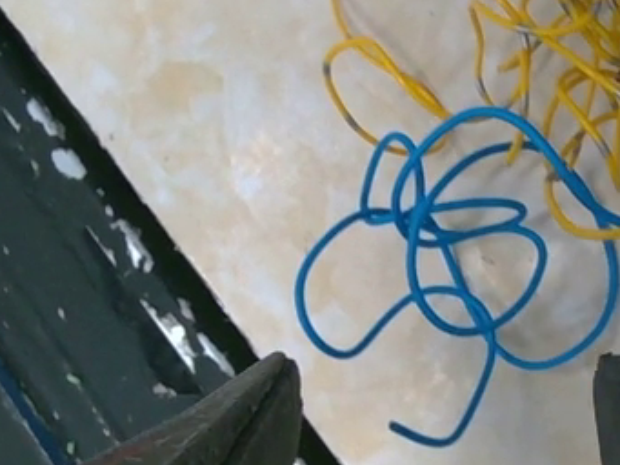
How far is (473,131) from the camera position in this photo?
180 mm

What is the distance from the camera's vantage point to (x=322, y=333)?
201mm

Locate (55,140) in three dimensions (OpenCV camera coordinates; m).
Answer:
(-0.070, -0.026, 0.242)

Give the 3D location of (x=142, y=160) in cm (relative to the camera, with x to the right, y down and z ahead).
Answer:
(-4.4, -1.9, 22.8)

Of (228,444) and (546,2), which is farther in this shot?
(546,2)

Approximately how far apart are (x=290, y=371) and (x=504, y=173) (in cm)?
7.1

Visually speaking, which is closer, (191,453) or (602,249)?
(191,453)

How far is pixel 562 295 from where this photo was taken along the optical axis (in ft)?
0.557

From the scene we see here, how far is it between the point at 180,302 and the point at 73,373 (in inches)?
1.63

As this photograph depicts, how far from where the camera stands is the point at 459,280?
0.595ft

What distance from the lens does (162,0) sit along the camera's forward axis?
223 mm

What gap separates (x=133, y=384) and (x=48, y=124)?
0.256 feet

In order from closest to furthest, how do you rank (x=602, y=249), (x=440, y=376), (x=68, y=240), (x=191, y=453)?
(x=191, y=453) → (x=602, y=249) → (x=440, y=376) → (x=68, y=240)

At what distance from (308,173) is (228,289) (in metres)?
0.039

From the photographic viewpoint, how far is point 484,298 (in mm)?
179

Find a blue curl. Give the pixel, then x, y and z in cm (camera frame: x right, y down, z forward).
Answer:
(455, 246), at (3.4, 0.3, 18.3)

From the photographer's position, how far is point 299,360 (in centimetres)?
20.5

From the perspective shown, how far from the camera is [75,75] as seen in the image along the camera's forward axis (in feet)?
0.784
